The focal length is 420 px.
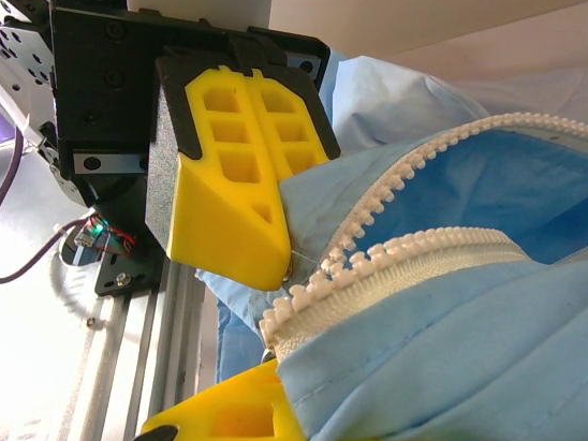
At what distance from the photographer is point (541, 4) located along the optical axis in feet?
2.16

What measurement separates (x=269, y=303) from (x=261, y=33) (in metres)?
0.11

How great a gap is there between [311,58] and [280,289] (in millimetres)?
106

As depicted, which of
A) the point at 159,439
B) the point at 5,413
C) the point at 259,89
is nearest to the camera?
the point at 159,439

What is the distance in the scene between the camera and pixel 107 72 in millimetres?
135

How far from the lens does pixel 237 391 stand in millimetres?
75

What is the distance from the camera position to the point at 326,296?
0.06 meters

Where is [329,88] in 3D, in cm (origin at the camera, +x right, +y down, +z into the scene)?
(4.2, -15.5, 49.7)

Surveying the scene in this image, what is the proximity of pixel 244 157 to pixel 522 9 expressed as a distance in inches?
28.90

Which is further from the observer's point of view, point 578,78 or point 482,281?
point 578,78

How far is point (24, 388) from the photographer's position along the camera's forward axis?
0.38 m

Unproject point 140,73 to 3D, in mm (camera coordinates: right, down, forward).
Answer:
(-50, -48, 139)

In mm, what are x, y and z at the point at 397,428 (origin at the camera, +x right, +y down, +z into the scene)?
(14, 29, 57)

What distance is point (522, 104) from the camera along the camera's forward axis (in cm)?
40.2

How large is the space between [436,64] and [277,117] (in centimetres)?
52.2

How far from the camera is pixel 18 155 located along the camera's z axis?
1.285 ft

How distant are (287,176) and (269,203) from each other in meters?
0.01

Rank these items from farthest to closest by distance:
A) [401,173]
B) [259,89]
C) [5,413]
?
[5,413] → [259,89] → [401,173]

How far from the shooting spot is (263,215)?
10.8cm

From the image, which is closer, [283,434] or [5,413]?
[283,434]

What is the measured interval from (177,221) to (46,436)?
1.098ft

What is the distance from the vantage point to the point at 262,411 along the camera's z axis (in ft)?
0.23

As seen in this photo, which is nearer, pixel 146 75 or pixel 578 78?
pixel 146 75
